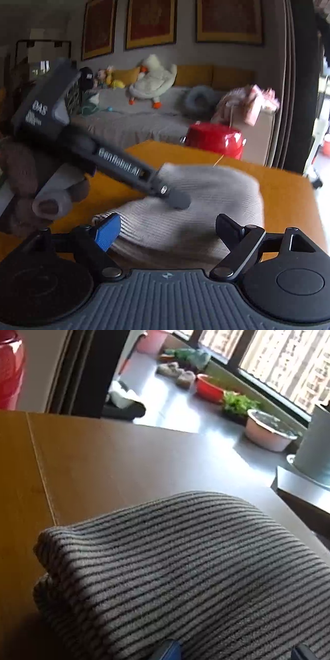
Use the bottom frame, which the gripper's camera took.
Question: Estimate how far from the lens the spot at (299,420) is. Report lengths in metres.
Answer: 2.497 metres

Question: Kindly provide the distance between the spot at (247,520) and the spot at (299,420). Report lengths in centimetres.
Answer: 249.5 centimetres

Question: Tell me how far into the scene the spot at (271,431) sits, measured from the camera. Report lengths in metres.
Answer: 2.296 metres

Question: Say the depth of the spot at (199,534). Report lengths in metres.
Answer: 0.187 metres

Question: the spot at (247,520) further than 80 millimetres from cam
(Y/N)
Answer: Y

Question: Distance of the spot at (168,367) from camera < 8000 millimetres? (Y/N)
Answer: Y

